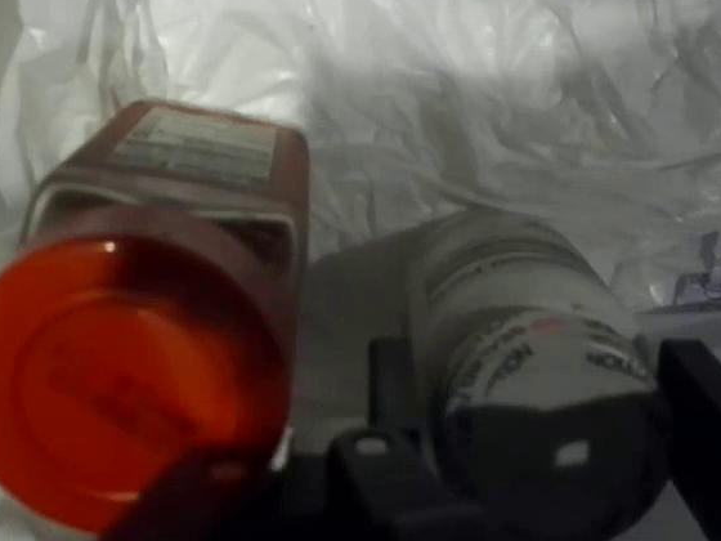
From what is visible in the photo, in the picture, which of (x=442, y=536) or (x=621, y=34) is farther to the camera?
(x=621, y=34)

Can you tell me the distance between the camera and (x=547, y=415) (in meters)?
0.149

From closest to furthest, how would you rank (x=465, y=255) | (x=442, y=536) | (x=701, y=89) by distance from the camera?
(x=442, y=536), (x=465, y=255), (x=701, y=89)

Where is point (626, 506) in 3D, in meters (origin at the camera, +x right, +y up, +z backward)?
(0.043, -0.038, -0.153)

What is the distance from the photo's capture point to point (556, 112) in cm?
21.6

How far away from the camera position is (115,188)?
0.143m

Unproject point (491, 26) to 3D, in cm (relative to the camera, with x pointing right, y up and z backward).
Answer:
(2.9, 5.5, -21.1)

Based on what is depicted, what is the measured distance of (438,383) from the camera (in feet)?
0.534

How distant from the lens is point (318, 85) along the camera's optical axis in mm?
214

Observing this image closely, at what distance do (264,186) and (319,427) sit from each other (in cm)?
7.1

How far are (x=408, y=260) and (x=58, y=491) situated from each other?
115 mm

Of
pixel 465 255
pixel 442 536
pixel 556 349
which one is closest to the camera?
pixel 442 536

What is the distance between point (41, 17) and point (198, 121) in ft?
0.134

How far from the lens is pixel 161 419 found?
0.124 m

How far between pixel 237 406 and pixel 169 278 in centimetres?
1.9

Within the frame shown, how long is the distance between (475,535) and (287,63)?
0.139 meters

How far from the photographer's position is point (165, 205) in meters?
0.141

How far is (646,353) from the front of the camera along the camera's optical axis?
0.161 metres

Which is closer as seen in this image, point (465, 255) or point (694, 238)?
point (465, 255)

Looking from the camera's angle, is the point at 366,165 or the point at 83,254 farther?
the point at 366,165

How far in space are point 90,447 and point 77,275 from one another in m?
0.024

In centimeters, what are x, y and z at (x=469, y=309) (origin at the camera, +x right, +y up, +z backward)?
(2.0, -0.7, -17.0)

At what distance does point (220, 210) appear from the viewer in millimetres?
144
